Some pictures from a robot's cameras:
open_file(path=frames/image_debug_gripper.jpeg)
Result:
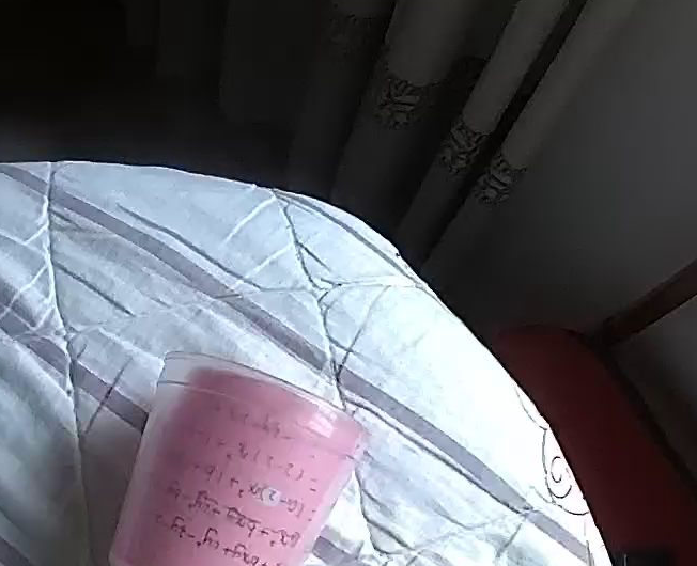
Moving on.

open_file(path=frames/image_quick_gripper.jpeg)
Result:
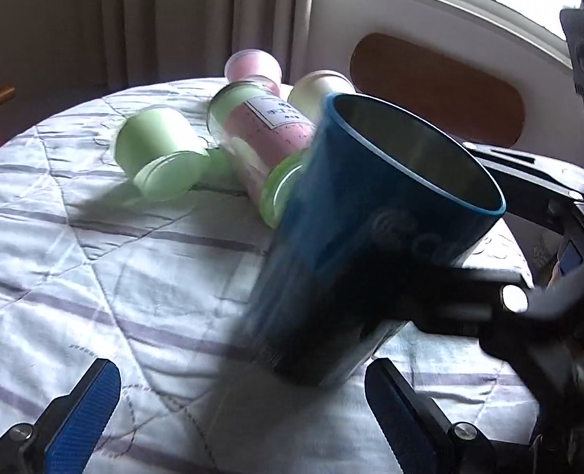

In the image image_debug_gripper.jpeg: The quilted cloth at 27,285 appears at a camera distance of 23.5 centimetres.
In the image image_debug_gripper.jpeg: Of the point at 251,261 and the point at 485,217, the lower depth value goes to the point at 251,261.
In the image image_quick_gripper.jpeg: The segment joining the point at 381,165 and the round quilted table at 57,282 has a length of 18.1 centimetres.
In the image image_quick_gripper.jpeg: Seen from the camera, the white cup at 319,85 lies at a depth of 28.6 centimetres.
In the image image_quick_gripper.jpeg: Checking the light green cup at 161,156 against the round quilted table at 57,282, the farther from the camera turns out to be the light green cup.
